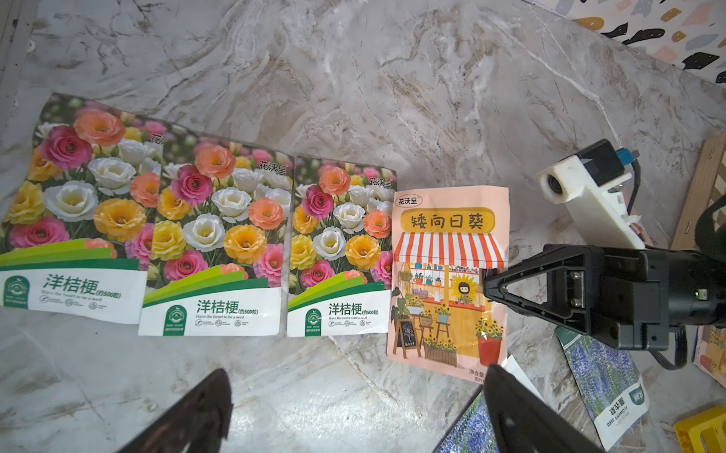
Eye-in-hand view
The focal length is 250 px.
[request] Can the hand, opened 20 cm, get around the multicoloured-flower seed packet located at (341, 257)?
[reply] yes
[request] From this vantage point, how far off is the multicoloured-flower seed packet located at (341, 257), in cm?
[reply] 27.3 cm
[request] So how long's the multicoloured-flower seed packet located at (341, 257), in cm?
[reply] 17.4 cm
